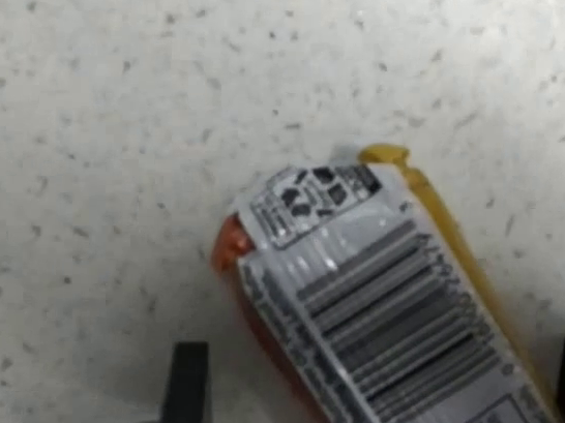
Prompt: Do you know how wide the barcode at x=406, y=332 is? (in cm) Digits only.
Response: 2.8

